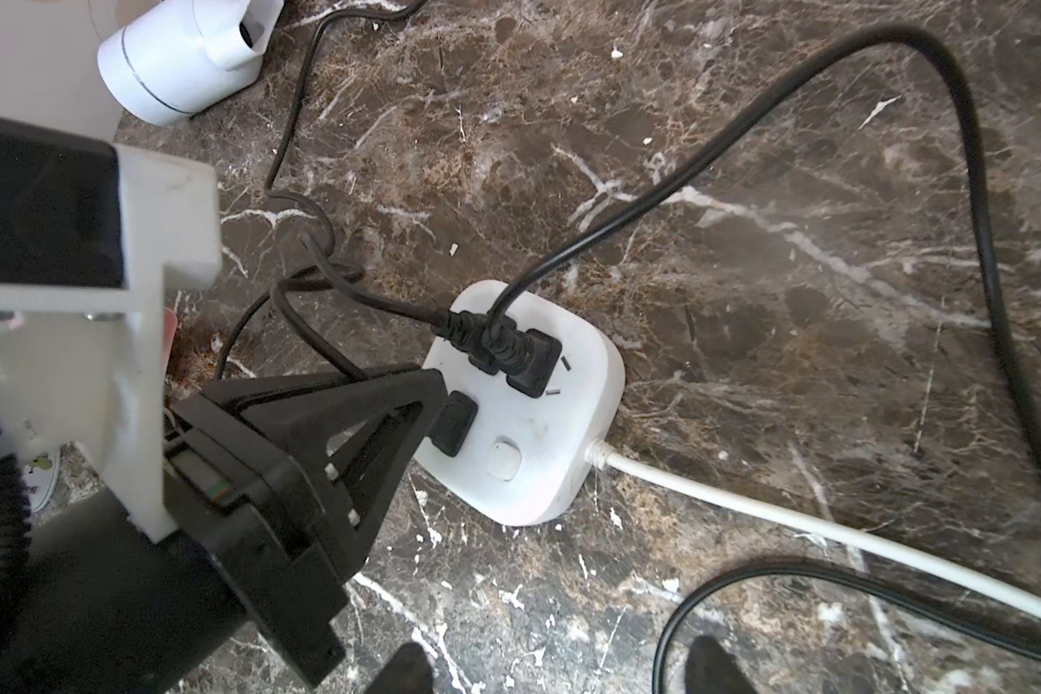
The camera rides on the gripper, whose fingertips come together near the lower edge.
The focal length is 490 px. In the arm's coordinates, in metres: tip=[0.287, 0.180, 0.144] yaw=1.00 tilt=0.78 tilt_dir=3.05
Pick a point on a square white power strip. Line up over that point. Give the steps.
Square white power strip: pixel (516, 470)
Where the gripper would land: (684, 579)
Error right in the picture ≈ -0.066 m
Error up in the picture ≈ 0.044 m
Picture right, in the arm's axes = (cos(yaw), sin(yaw)) = (cos(1.00), sin(1.00)) = (0.540, 0.841)
Picture up, in the arm's axes = (-sin(yaw), cos(yaw)) = (-0.841, 0.540)
Move = error right · picture right + error up · picture up = -0.066 · (0.540, 0.841) + 0.044 · (-0.841, 0.540) = (-0.073, -0.032) m
New position = tip + move = (0.287, 0.180) + (-0.073, -0.032) = (0.214, 0.148) m
Distance to move = √((-0.073)² + (-0.032)²) = 0.080 m
Lined up already (within 0.02 m)? 0.080 ≥ 0.02, so no
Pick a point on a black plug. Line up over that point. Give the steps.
Black plug: pixel (511, 351)
Where the gripper would land: (684, 579)
Error right in the picture ≈ -0.058 m
Error up in the picture ≈ 0.089 m
Picture right, in the arm's axes = (cos(yaw), sin(yaw)) = (cos(1.00), sin(1.00)) = (0.540, 0.841)
Picture up, in the arm's axes = (-sin(yaw), cos(yaw)) = (-0.841, 0.540)
Move = error right · picture right + error up · picture up = -0.058 · (0.540, 0.841) + 0.089 · (-0.841, 0.540) = (-0.106, -0.001) m
New position = tip + move = (0.287, 0.180) + (-0.106, -0.001) = (0.181, 0.179) m
Distance to move = √((-0.106)² + (-0.001)²) = 0.106 m
Lined up already (within 0.02 m)? 0.106 ≥ 0.02, so no
